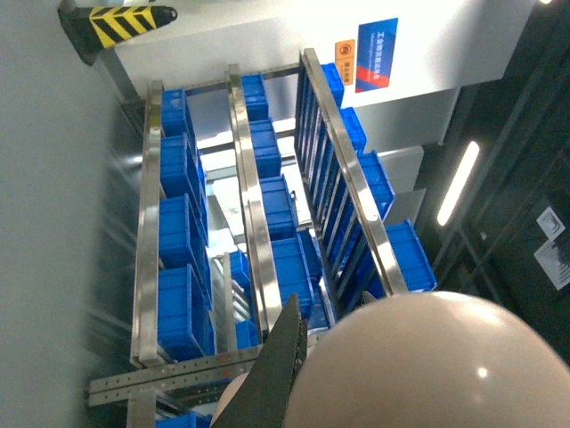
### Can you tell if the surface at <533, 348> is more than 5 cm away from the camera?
yes

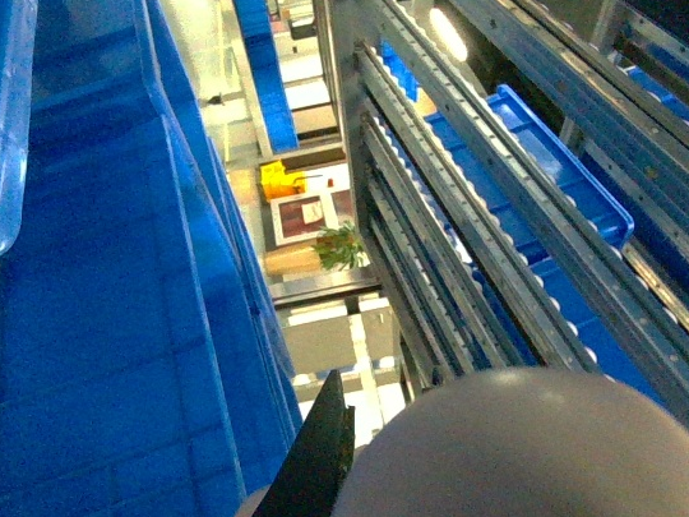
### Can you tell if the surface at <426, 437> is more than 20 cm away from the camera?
no

